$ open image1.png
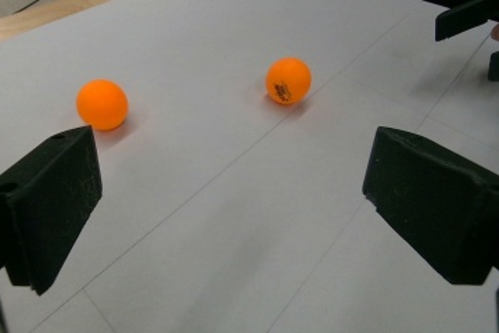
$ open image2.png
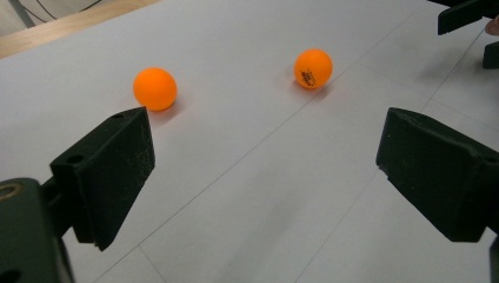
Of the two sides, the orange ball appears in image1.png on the left.
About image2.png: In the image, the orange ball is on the left.
